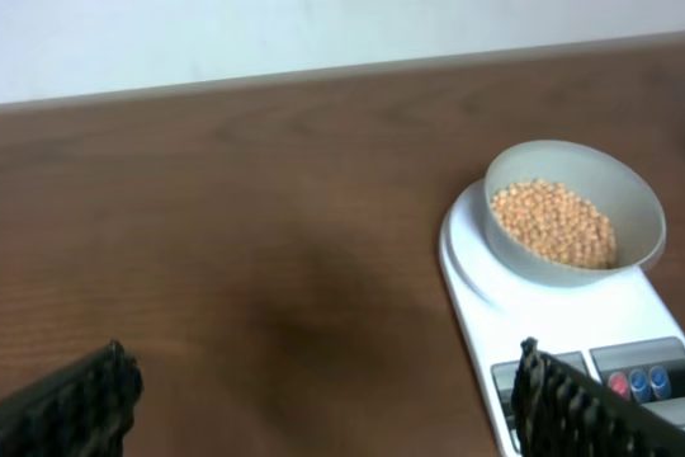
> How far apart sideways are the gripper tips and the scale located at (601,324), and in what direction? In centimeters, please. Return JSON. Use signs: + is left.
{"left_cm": -20}
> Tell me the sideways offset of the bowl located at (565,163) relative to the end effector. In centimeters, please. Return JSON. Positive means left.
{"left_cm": -19}
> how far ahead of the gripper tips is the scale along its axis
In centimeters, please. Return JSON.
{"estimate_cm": 16}
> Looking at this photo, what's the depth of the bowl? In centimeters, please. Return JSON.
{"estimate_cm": 32}
